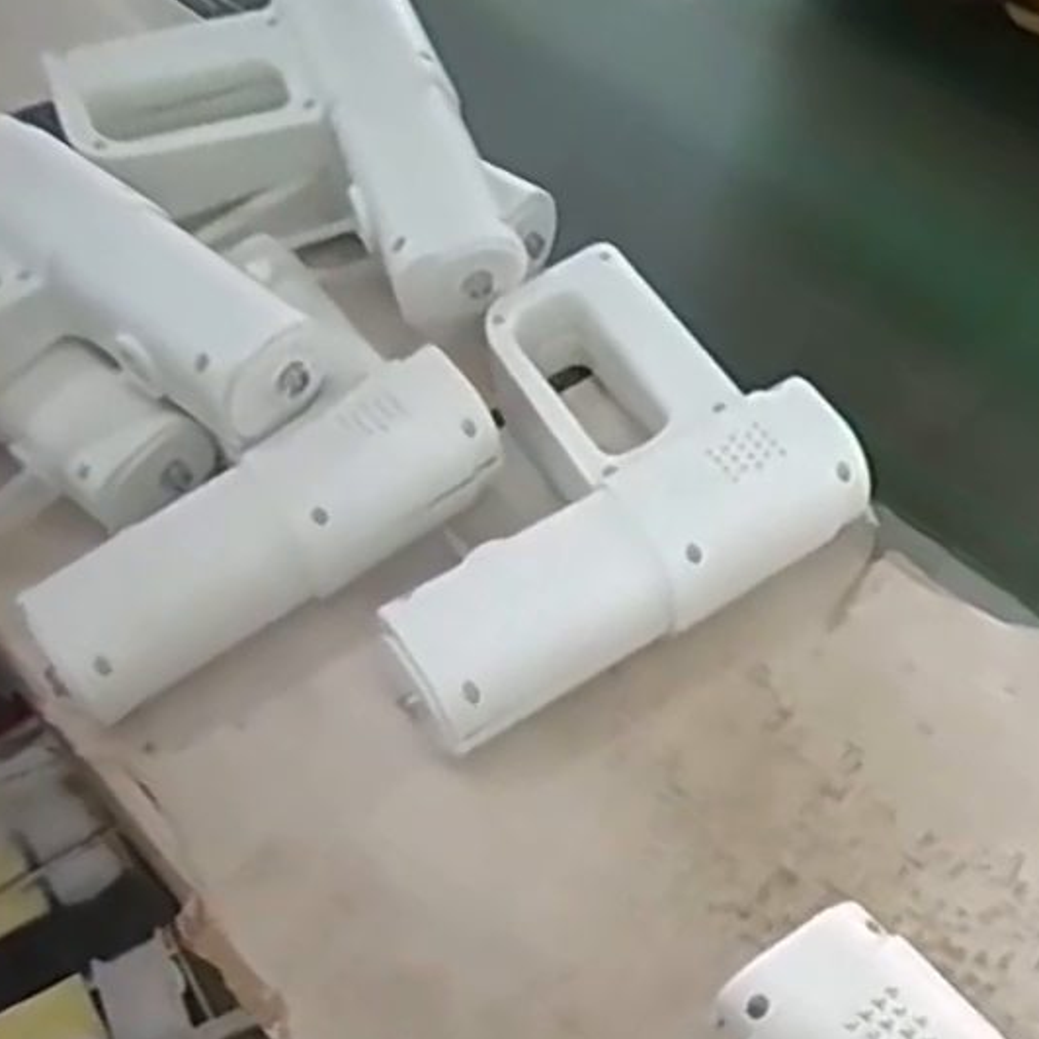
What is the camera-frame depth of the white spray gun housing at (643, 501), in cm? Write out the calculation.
Edges: (406, 702), (848, 425)
True size across the line of sight ≈ 23.0 cm
Size in pixels = √((848 - 406)² + (702 - 425)²) = 522 px
Focal length ≈ 1310 px
Distance from the camera = focal length × true size / size in pixels = 1310 × 23.0 / 522 = 57.7 cm
